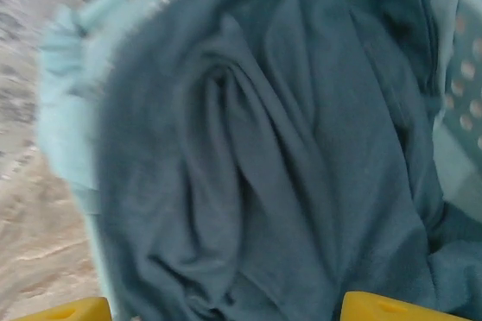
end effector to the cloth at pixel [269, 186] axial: 0.07 meters
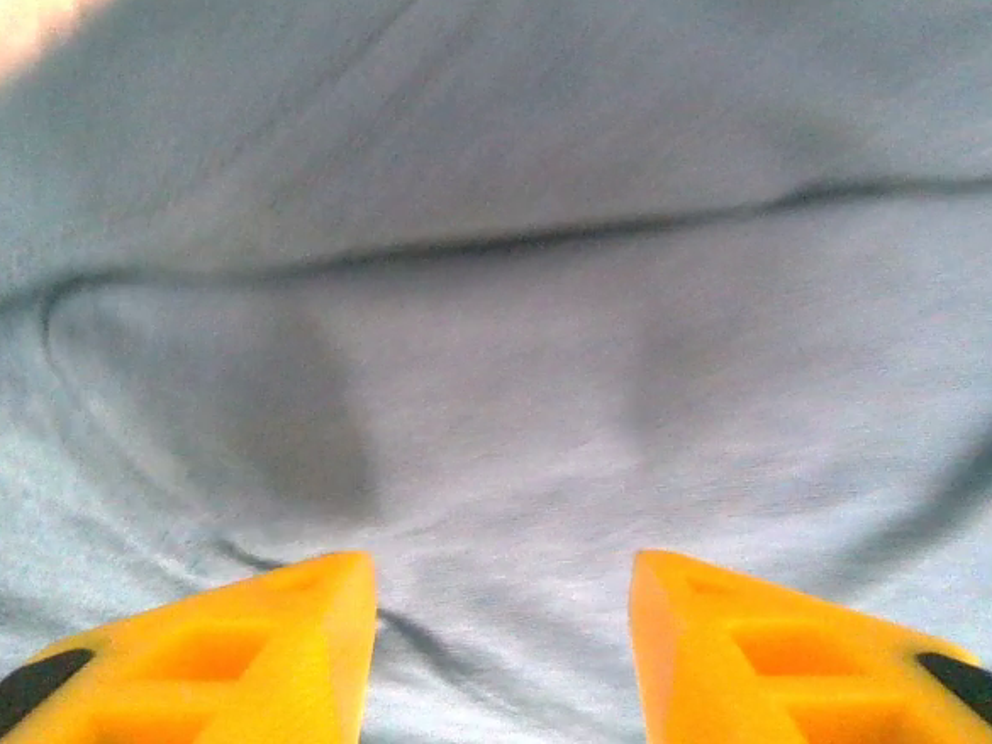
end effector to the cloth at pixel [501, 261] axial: 0.02 meters
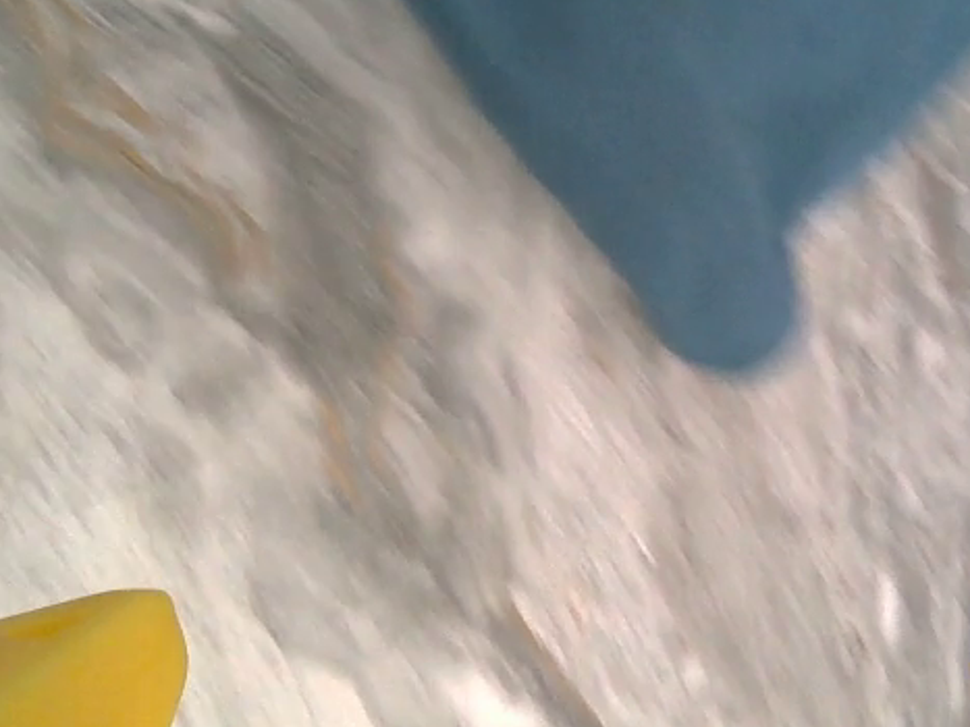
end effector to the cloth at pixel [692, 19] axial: 0.17 meters
